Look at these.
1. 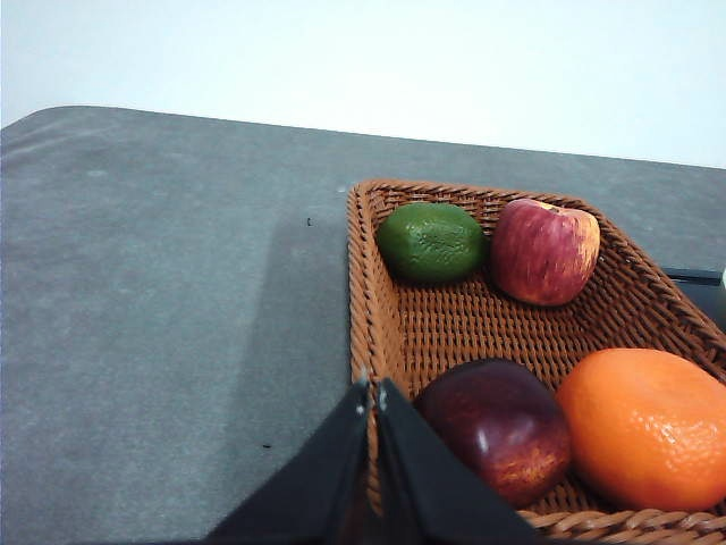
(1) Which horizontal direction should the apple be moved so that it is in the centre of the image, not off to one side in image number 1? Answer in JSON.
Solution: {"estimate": "left"}
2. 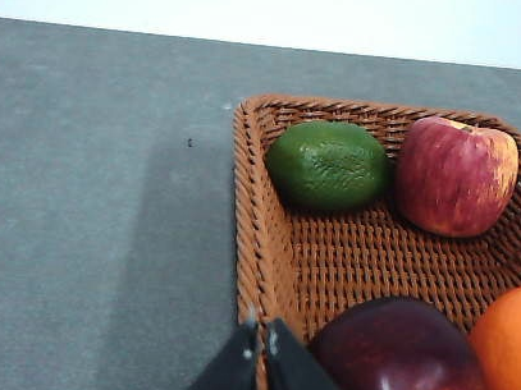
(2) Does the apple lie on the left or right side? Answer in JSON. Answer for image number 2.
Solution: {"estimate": "right"}
